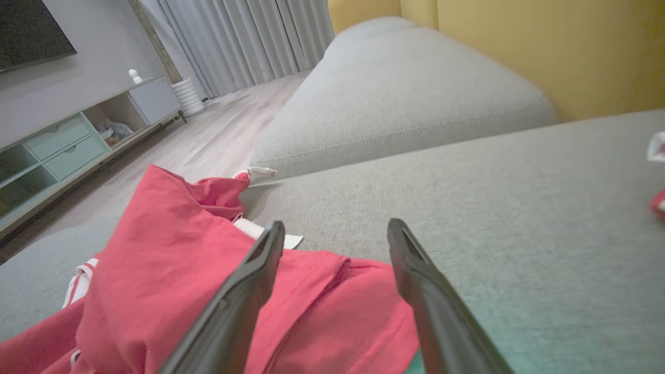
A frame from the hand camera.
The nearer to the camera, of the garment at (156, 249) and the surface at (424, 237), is the garment at (156, 249).
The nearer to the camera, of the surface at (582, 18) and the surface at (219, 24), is the surface at (582, 18).
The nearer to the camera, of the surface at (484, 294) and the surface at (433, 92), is the surface at (484, 294).
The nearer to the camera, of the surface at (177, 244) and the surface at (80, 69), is the surface at (177, 244).
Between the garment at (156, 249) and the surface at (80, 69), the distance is 303 cm.
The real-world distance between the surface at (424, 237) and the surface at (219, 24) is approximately 391 cm.
